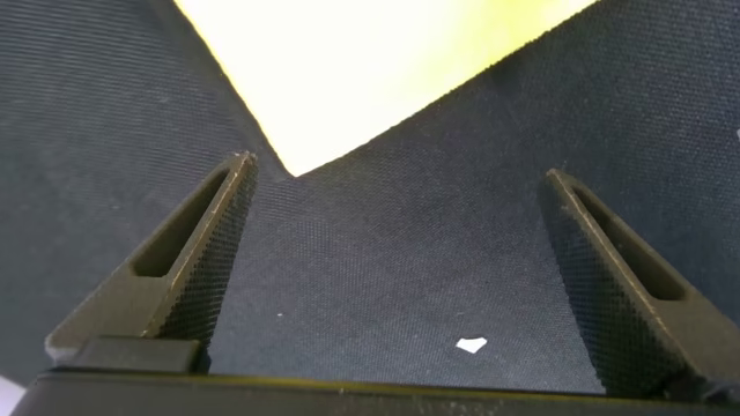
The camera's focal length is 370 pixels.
Q: Tell me whether the small white scrap at (471, 344) is closer to the camera than the spot at pixel (106, 201). Write 1 for yes and 0 for no.
A: 0
Q: Please tell me whether the spot at pixel (334, 244) or the spot at pixel (503, 105) is farther from the camera.
A: The spot at pixel (334, 244)
Q: What's the distance to the spot at pixel (694, 113) from the camera position?
A: 14.4 centimetres
Q: Is the spot at pixel (517, 89) at less than 5.9 centimetres from the camera? Write 1 for yes and 0 for no.
A: 0
Q: Find the depth of the spot at pixel (530, 268).
A: 17.8 centimetres
Q: Distance of the spot at pixel (555, 153) from the lens?
A: 15.3 centimetres
Q: If I drew a straight line from the spot at pixel (530, 268) to the small white scrap at (471, 344), how long would it be?
A: 5.4 centimetres
